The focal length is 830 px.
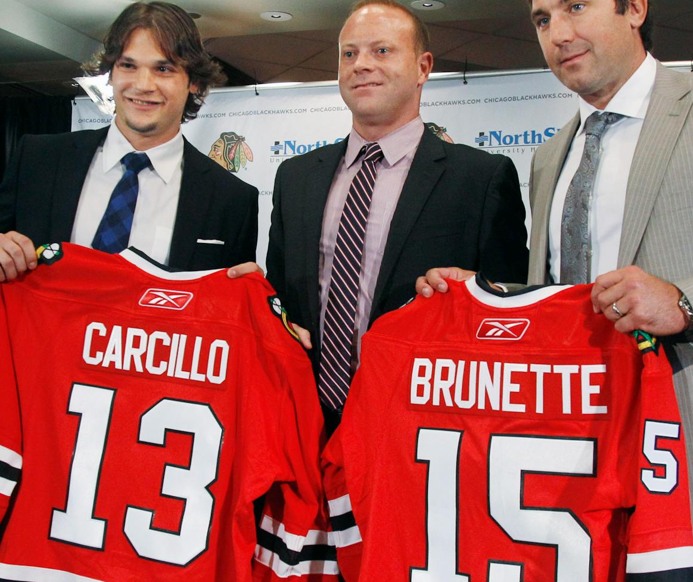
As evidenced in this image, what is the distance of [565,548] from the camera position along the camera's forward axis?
5.25 ft

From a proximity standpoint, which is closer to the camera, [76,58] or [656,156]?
[656,156]

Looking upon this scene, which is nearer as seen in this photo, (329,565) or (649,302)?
(649,302)

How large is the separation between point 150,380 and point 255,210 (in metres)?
0.71

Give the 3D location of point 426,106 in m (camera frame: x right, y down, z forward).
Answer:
(0.43, -0.99, 4.46)

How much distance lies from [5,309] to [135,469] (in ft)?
1.65

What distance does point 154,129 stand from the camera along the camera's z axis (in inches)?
87.2

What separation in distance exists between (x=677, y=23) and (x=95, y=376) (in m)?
4.37

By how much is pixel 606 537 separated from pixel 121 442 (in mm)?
1060

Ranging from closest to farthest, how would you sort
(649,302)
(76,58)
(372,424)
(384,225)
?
(649,302)
(372,424)
(384,225)
(76,58)

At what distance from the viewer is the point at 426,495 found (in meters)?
1.72

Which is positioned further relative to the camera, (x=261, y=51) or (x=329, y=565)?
(x=261, y=51)

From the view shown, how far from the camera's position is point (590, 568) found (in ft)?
5.14

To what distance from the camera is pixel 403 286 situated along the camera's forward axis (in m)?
2.08

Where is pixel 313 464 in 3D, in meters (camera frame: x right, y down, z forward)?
(-0.07, 0.39, 1.88)

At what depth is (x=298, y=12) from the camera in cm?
487

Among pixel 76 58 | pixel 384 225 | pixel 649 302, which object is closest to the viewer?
pixel 649 302

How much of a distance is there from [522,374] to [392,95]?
0.85 m

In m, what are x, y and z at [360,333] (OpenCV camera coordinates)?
(0.04, 0.11, 2.11)

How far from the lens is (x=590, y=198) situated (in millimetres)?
1820

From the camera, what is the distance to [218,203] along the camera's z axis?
7.54 ft

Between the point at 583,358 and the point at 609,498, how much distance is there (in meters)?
0.28

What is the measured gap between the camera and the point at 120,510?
6.13ft
